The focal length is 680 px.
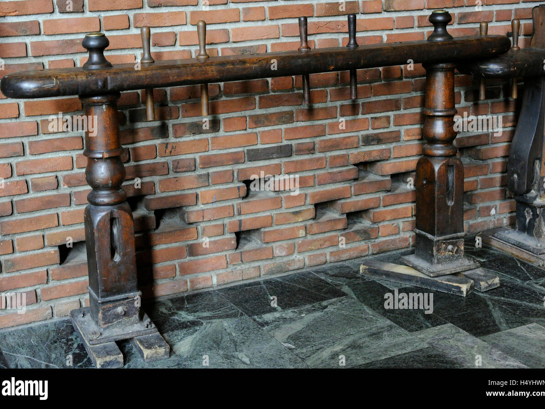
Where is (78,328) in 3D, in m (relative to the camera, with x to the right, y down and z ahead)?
(-0.75, 0.48, 2.62)

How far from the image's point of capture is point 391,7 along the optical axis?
322 centimetres

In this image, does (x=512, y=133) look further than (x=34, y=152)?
Yes

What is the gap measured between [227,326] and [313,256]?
2.40 feet

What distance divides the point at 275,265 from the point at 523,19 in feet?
6.02

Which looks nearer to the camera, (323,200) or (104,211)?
(104,211)

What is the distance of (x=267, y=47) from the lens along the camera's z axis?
3.01 m

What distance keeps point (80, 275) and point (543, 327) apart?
1886 mm

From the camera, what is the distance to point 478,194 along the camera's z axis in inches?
144

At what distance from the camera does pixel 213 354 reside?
8.23ft

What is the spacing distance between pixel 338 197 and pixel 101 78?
1.41m

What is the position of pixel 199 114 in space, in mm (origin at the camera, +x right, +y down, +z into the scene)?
(-313, -385, 2929)

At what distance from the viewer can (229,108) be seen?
298cm

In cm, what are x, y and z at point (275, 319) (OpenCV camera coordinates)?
(1, 47, 277)

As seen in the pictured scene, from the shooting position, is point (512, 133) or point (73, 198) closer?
point (73, 198)

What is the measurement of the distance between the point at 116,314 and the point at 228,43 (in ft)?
4.04

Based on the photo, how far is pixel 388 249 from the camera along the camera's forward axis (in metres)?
3.47

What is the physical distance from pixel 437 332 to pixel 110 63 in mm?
1581

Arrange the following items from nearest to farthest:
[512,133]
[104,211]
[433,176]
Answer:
1. [104,211]
2. [433,176]
3. [512,133]

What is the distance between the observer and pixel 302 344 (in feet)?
8.38

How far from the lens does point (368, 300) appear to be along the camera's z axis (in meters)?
2.92

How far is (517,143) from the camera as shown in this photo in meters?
3.31

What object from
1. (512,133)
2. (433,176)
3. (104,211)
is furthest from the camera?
(512,133)
